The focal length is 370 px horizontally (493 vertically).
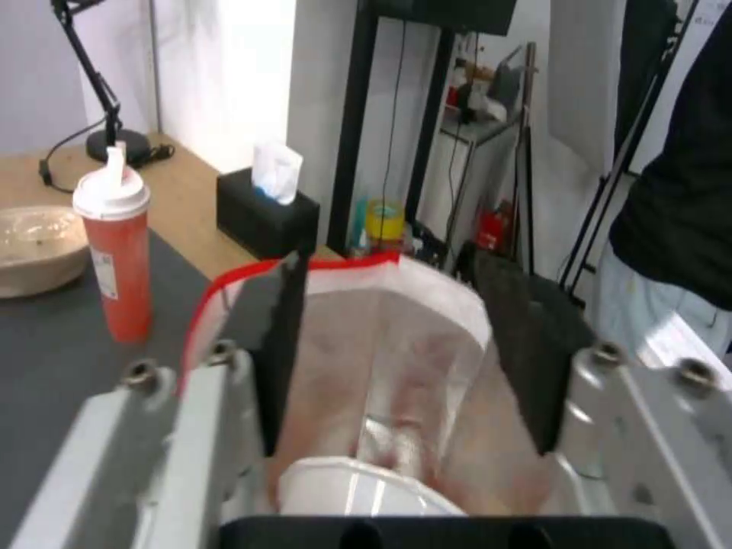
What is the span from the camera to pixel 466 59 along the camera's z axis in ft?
6.979

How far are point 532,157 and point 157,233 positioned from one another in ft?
8.276

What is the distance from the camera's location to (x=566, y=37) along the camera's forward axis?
4.839 feet

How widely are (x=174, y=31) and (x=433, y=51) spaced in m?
0.802

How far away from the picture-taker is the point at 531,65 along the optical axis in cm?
229.2

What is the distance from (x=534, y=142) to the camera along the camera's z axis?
2.600 meters

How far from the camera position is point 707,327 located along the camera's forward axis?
791 mm

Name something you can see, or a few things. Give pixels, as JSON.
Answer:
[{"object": "large white round bowl", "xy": [358, 489]}]

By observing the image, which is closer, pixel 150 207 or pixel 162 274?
pixel 162 274

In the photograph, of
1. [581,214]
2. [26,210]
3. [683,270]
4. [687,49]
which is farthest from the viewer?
[581,214]

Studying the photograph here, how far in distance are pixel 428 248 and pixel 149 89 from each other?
3.279 feet

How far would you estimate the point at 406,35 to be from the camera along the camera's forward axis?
110.3 cm

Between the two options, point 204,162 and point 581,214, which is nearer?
point 204,162

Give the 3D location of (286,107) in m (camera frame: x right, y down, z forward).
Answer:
(-0.190, -0.293, 0.869)

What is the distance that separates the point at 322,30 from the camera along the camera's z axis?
0.867 m

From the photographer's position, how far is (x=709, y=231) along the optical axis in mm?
755

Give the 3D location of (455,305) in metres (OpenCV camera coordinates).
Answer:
(0.078, 0.021, 0.326)

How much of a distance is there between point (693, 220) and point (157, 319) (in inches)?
41.76
